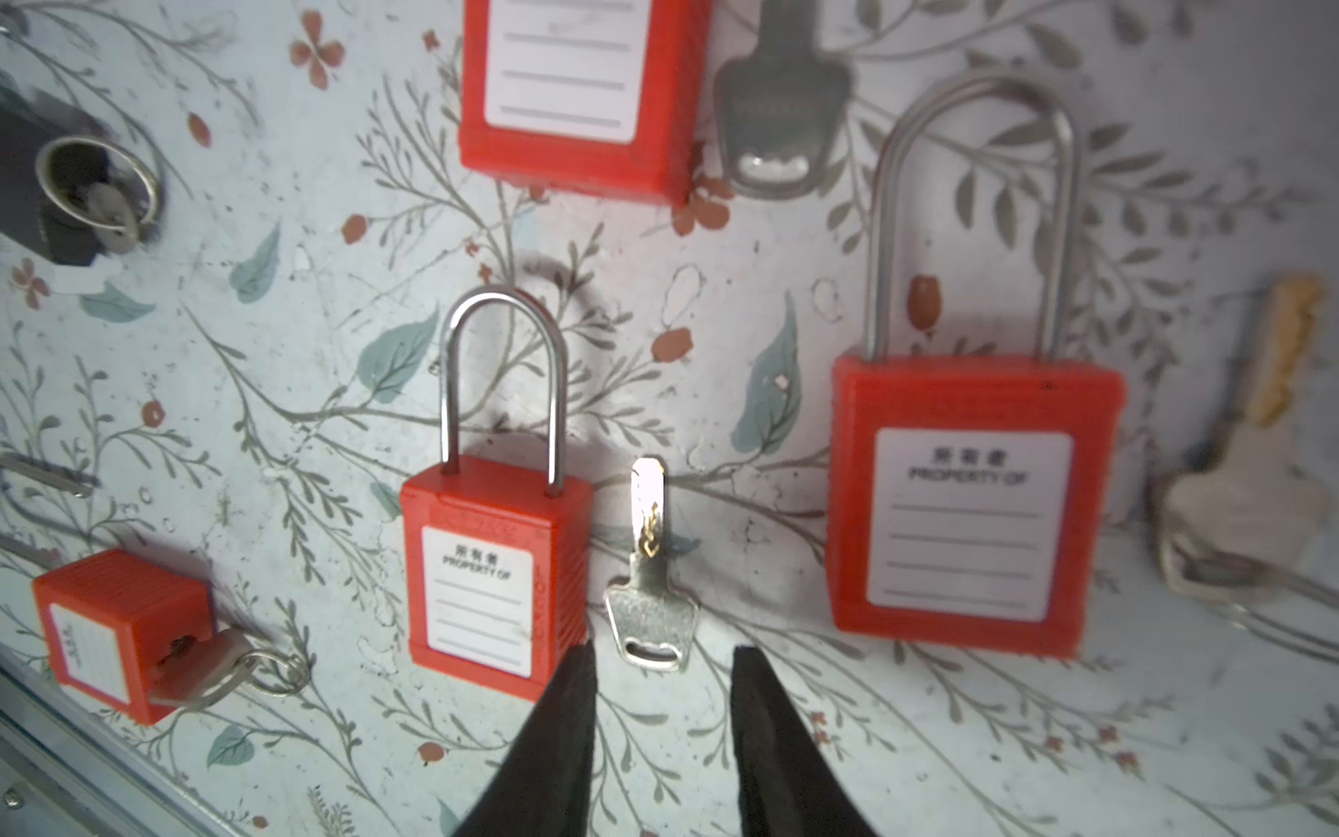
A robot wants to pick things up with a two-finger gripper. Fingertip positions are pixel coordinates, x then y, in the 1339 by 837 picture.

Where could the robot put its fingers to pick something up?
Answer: [[773, 457], [1128, 478]]

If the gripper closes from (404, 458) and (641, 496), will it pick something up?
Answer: Yes

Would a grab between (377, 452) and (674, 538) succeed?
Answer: Yes

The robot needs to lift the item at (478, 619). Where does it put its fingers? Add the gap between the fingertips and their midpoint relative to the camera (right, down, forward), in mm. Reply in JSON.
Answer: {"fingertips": [[407, 458], [637, 508]], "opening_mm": 61, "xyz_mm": [-36, 17, 113]}

